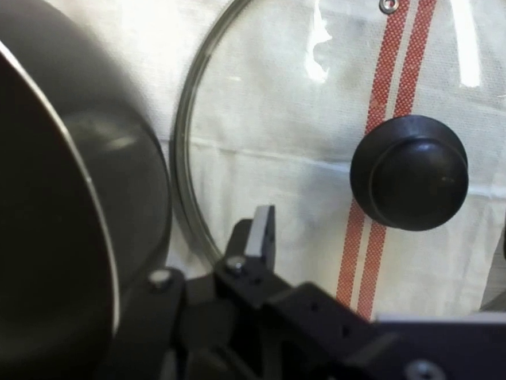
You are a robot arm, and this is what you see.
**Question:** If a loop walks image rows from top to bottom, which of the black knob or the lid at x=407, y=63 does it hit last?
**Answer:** the black knob

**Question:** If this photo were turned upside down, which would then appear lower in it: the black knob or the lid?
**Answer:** the lid

